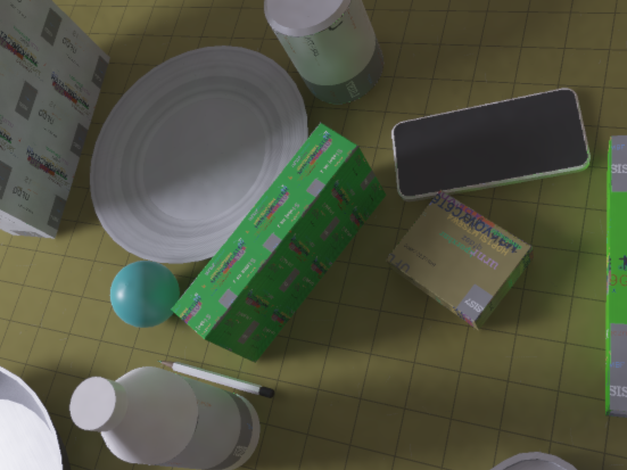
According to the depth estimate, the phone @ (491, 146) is 22 inches from the camera.
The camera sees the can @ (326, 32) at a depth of 21 inches.
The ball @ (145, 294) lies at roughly 22 inches from the camera.
